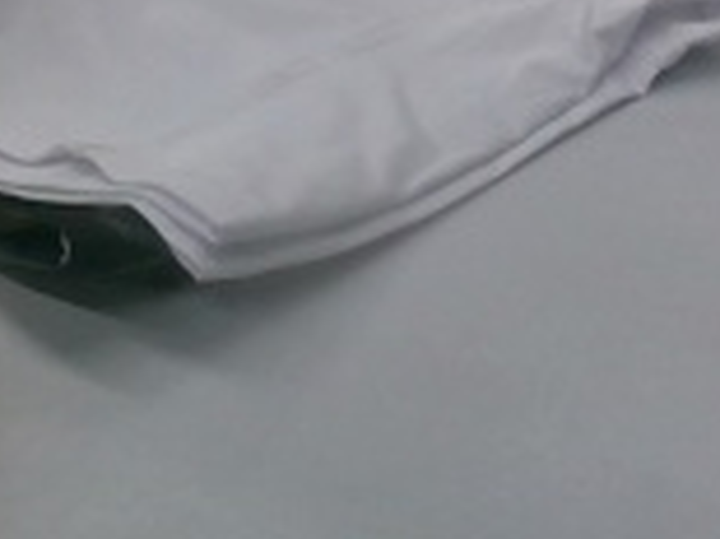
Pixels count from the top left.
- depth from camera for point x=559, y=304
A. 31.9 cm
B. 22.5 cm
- B
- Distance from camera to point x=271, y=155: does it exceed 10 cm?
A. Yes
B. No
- A
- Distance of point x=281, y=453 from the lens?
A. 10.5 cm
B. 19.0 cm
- B
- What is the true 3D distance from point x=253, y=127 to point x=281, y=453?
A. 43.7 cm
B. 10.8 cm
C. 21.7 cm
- B
